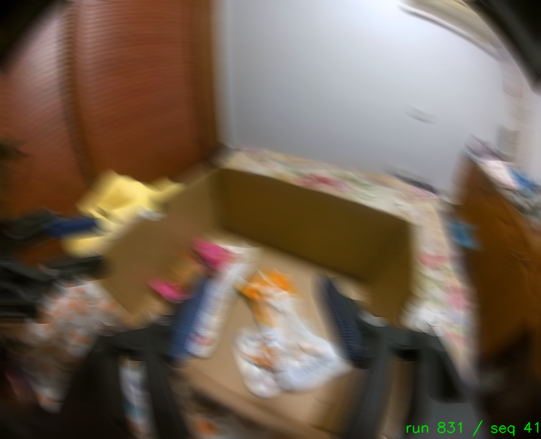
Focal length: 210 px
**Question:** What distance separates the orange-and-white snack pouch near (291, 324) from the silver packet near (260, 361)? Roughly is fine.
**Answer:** Roughly 6 cm.

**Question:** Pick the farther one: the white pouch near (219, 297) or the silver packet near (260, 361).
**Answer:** The white pouch.

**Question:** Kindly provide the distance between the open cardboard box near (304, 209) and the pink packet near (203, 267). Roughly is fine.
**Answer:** Roughly 16 cm.

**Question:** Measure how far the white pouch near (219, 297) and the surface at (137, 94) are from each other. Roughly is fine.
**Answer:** Roughly 91 cm.

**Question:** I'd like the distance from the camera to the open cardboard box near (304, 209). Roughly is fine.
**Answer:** Roughly 27 cm.

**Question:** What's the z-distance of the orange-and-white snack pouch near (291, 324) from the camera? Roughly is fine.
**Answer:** Roughly 22 cm.

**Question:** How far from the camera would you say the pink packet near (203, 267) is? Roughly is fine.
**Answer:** Roughly 28 cm.

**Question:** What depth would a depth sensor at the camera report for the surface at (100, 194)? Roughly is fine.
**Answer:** Roughly 52 cm.

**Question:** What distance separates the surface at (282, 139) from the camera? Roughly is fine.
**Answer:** Roughly 197 cm.

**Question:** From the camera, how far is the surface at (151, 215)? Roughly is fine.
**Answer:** Roughly 24 cm.

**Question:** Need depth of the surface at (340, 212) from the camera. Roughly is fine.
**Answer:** Roughly 25 cm.

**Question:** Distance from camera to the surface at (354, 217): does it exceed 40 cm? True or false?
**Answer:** False.

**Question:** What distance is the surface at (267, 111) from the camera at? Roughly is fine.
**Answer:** Roughly 183 cm.

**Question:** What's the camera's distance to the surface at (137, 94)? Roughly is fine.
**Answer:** Roughly 65 cm.

